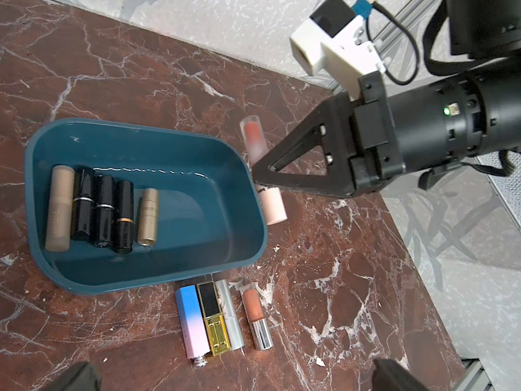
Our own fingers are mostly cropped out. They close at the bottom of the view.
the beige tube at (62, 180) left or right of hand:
left
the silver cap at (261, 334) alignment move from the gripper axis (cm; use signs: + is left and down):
(-3.5, 19.1)
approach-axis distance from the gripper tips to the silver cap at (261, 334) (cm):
18.6
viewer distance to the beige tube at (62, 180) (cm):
29.3
